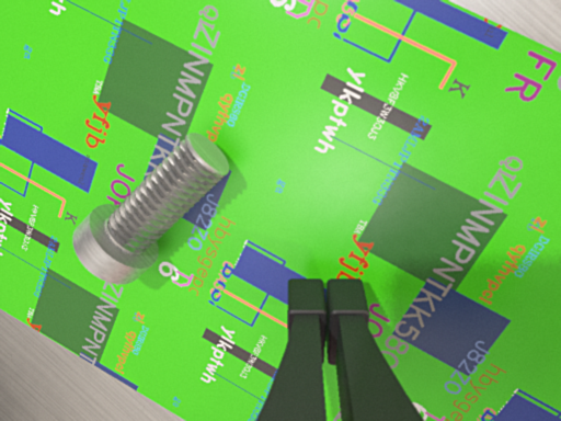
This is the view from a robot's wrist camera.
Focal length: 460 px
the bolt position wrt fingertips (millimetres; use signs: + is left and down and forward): (51, -27, 8)
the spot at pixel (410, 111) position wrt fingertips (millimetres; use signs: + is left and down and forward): (-22, -54, 17)
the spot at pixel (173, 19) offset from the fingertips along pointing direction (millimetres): 38
